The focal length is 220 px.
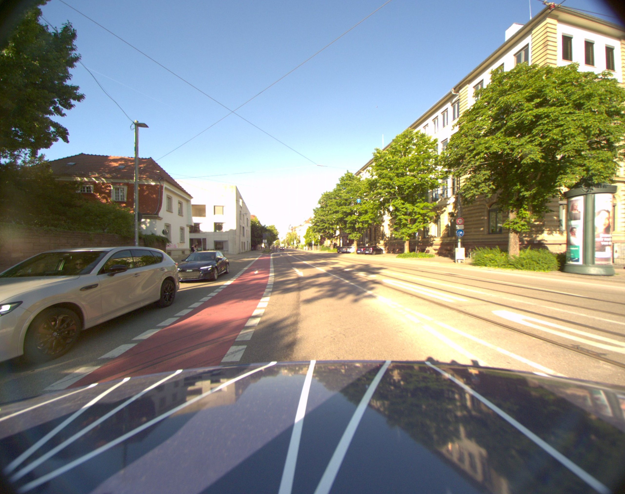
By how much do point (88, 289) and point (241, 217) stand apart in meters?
50.5

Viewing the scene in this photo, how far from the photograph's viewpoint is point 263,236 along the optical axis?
7431 cm

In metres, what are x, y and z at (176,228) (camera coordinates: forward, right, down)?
(25.57, -15.58, -2.16)

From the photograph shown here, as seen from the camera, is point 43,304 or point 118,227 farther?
point 118,227

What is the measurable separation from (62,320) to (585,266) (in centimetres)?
1898

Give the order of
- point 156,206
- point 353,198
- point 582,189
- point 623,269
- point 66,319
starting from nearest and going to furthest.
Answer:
point 66,319 → point 582,189 → point 623,269 → point 156,206 → point 353,198

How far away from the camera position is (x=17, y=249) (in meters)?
8.77

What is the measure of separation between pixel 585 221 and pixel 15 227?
90.3 ft

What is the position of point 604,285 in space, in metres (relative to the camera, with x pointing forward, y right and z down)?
(9.29, 12.28, 1.63)

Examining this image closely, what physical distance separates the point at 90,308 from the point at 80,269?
68.5 inches

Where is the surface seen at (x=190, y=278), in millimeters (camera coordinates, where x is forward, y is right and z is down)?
(9631, -5269, 1384)

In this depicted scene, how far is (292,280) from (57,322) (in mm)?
8045

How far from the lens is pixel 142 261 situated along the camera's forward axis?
5.51 meters

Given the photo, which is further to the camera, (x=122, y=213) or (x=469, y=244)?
(x=469, y=244)

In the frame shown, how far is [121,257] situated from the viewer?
491cm

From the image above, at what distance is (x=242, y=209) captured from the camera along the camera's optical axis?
5333cm

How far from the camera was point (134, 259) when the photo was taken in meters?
5.34

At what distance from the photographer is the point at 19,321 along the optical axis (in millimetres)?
2862

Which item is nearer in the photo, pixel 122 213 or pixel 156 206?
pixel 122 213

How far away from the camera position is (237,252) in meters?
45.3

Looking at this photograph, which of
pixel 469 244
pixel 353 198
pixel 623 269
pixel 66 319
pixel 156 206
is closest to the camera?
pixel 66 319

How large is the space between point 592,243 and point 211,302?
1738cm

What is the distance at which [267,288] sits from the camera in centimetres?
900
